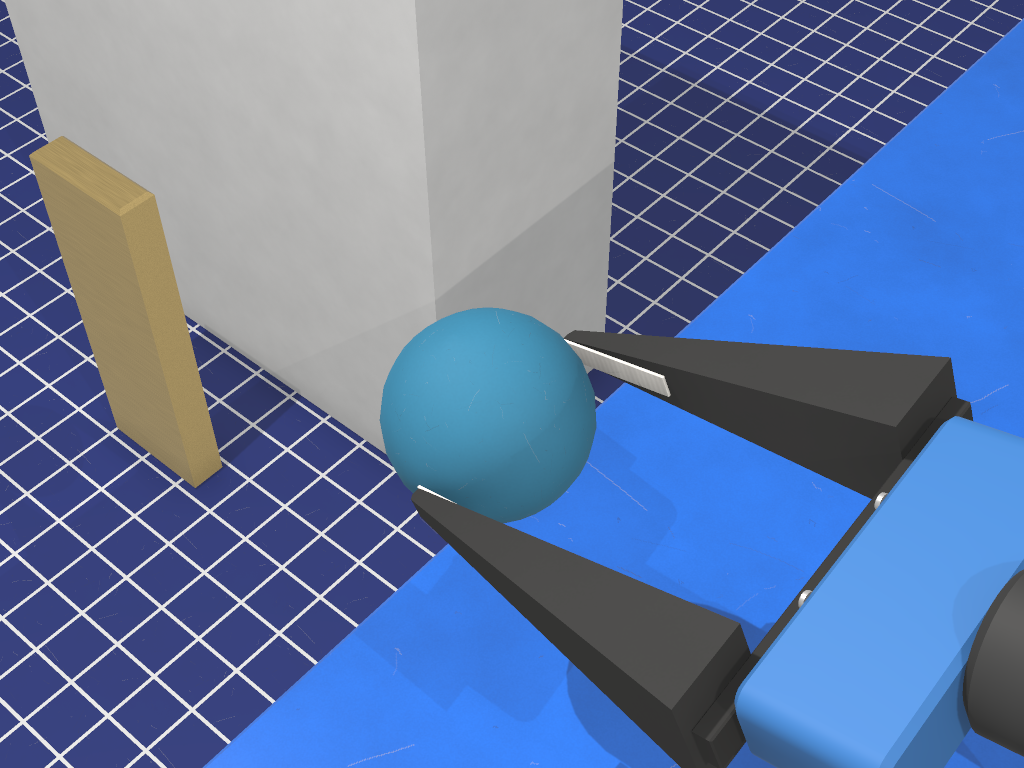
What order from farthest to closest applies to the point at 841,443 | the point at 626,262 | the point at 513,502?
the point at 626,262 > the point at 513,502 > the point at 841,443

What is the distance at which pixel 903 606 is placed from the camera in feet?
1.073

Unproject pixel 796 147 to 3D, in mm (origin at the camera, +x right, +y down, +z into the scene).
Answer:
(381, -317, 1905)

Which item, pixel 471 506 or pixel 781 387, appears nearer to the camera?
pixel 781 387

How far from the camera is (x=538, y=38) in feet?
3.982

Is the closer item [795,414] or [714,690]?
[714,690]

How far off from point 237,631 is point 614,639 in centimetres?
110.7

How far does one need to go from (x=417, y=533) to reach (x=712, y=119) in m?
0.795

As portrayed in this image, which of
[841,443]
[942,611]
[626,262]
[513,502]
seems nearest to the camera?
[942,611]

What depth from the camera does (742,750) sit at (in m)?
0.488

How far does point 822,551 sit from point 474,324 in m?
0.198

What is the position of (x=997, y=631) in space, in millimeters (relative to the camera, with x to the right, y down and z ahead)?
(105, 54, 308)

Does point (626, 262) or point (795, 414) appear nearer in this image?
point (795, 414)

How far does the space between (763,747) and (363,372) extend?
45.70 inches

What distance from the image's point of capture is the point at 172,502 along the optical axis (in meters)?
1.505

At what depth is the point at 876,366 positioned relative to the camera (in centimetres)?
37.9

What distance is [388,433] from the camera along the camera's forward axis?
425 mm

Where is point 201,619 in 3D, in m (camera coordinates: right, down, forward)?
(-0.307, 0.233, 1.405)

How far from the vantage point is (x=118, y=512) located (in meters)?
1.497

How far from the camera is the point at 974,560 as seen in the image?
1.082ft

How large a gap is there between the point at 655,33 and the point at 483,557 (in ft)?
5.934

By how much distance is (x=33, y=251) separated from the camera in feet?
5.830

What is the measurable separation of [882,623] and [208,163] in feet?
3.953
